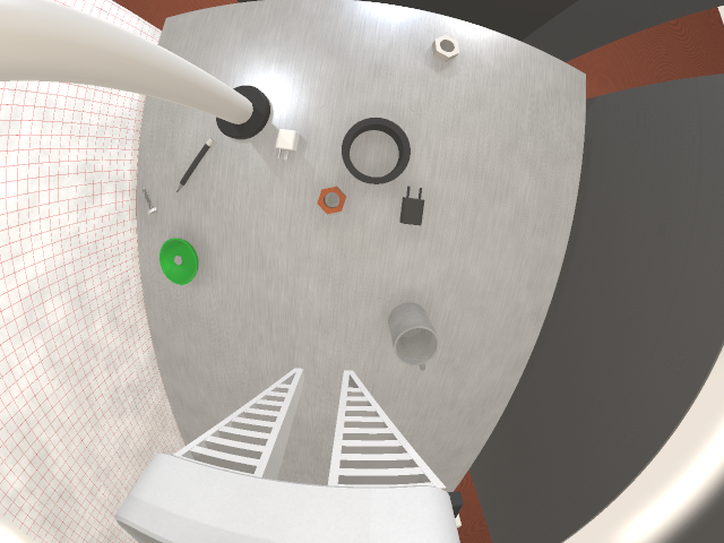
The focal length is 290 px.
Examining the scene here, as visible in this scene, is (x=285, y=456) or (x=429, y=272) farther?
(x=285, y=456)

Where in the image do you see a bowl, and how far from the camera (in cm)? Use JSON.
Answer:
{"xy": [187, 264], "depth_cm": 45.9}

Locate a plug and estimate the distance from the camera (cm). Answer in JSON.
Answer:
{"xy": [412, 209], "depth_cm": 42.1}

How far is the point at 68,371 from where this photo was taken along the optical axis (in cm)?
29.8

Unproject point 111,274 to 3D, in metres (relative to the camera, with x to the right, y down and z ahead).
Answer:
(-0.519, 0.006, 0.433)

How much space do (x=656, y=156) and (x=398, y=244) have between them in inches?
21.22

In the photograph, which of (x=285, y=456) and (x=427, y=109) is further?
(x=285, y=456)

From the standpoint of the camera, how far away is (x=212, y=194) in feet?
1.40

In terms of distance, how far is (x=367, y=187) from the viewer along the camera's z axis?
430 millimetres

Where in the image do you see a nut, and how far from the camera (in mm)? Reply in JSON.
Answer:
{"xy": [324, 204], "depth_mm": 418}

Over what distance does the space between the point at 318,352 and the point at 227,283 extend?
0.21 metres

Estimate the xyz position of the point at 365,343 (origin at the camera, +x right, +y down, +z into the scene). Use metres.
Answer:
(0.007, 0.132, 0.514)

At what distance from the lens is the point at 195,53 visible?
0.34m

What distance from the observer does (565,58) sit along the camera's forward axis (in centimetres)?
85.4

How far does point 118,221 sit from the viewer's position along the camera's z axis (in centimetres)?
43.6

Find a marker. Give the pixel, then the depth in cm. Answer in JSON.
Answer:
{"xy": [195, 163], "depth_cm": 39.9}

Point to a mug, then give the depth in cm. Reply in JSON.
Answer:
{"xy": [413, 341], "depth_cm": 49.2}

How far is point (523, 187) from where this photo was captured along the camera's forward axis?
0.43 metres

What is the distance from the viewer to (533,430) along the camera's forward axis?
578mm

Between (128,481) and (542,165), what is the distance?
1.15 meters

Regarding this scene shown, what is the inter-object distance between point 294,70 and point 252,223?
0.859ft
